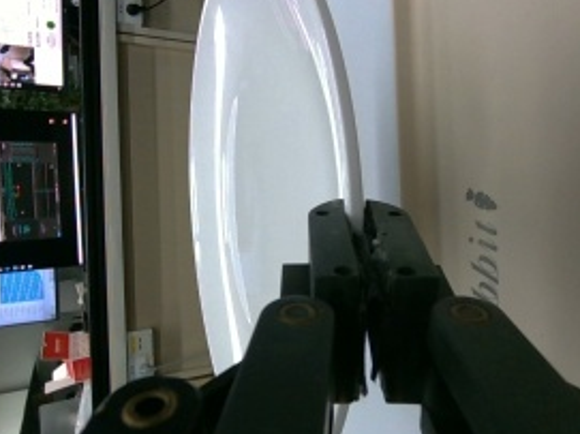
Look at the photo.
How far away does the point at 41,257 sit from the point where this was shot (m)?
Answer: 1.775 m
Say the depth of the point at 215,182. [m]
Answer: 0.264 m
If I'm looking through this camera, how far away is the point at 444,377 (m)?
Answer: 0.064 m
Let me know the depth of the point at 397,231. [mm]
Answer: 95 mm
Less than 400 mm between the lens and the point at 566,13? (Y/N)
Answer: Y
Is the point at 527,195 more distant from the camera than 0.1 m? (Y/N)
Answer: Y
